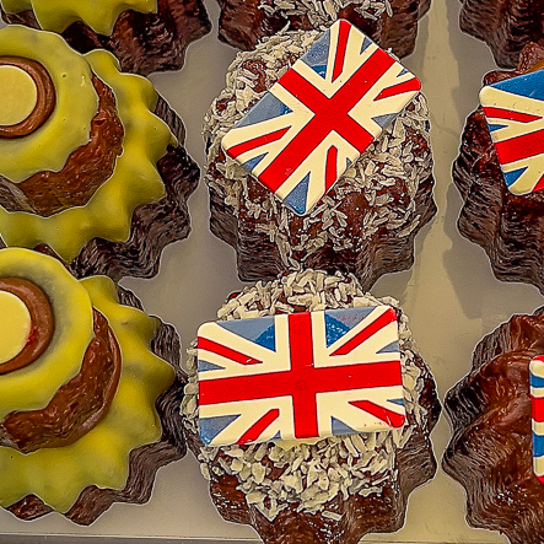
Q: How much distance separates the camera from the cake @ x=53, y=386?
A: 0.258 metres
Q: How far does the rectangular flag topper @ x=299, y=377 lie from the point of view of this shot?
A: 0.279 metres
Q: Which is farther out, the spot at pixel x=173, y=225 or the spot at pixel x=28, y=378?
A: The spot at pixel x=173, y=225
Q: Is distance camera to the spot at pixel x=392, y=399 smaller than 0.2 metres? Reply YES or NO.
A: NO
